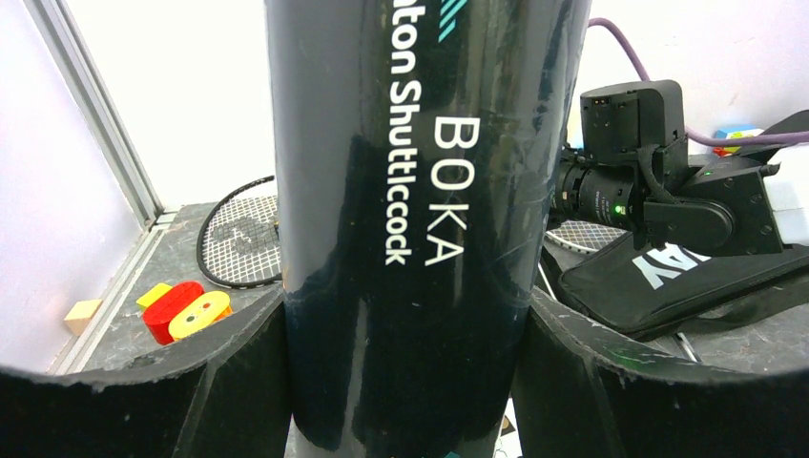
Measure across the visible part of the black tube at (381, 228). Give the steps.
Physical size ≈ 5.6 cm
Endpoints: (280, 228), (543, 228)
Size in pixels = 543 - 280 = 263 px
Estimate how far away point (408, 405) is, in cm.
9.0
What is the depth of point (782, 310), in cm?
41.6
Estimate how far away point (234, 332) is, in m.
0.091
